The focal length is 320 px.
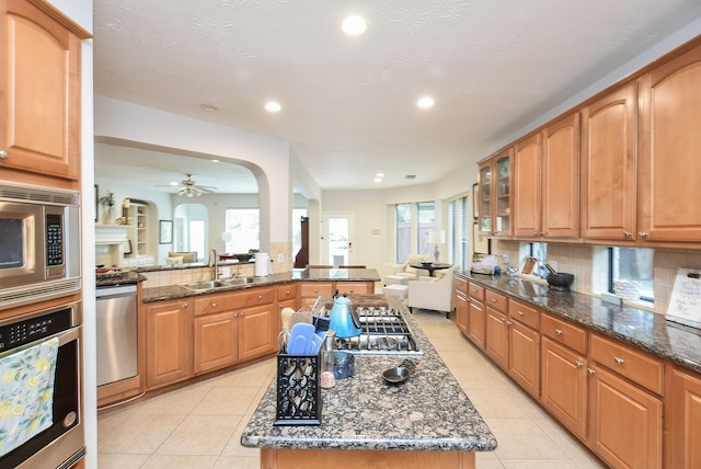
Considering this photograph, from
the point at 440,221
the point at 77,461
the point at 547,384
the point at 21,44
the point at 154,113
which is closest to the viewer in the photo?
the point at 21,44

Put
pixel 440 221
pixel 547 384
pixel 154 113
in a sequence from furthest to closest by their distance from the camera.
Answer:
1. pixel 440 221
2. pixel 154 113
3. pixel 547 384

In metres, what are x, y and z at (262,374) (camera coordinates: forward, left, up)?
(3.22, 0.89, -1.42)

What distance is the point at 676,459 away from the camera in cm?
142

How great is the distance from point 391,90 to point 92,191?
85.9 inches

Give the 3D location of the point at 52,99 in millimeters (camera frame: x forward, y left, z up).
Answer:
(1377, 1295, 587)

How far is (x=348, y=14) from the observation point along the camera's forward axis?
5.72 feet

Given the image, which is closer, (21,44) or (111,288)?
(21,44)

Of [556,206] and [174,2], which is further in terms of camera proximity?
[556,206]

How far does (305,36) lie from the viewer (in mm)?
1938

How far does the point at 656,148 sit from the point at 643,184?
8.1 inches

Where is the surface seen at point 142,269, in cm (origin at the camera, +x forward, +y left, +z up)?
(315, 206, -34)

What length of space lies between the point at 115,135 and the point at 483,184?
4.15 m

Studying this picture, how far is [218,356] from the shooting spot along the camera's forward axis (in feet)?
10.2

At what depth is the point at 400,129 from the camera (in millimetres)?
3688

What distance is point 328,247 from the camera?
898 cm

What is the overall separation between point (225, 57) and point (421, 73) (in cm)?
140

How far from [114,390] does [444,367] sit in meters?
2.67

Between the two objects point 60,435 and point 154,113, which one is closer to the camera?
point 60,435

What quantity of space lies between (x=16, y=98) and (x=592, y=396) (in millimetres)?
3217

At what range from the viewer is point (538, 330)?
2463mm

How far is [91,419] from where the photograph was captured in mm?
1574

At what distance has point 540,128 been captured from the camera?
2.90m
